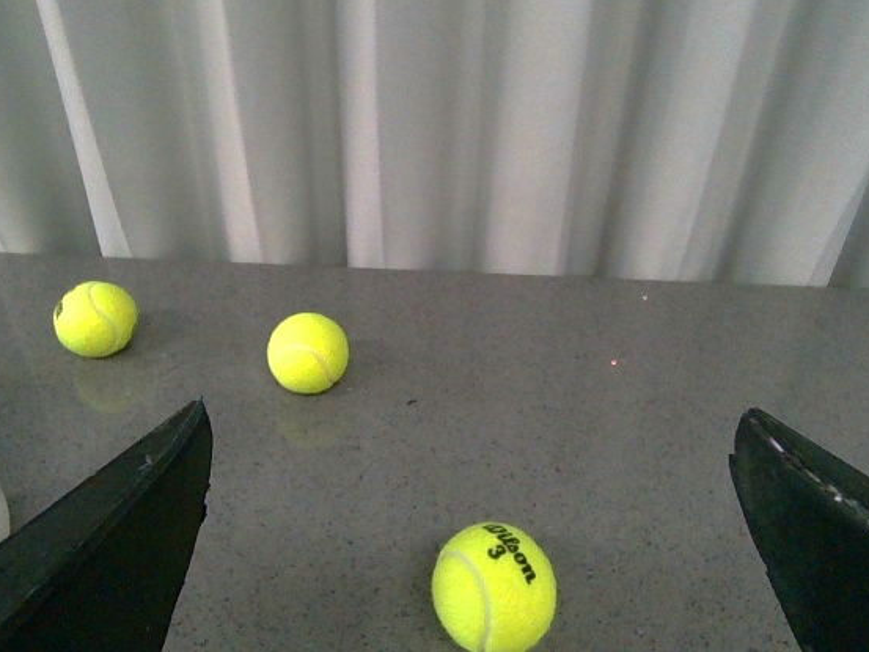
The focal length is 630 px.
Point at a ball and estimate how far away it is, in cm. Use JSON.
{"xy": [492, 580], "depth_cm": 31.6}
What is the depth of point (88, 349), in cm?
54.9
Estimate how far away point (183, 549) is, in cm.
8.9
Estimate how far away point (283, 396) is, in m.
0.530
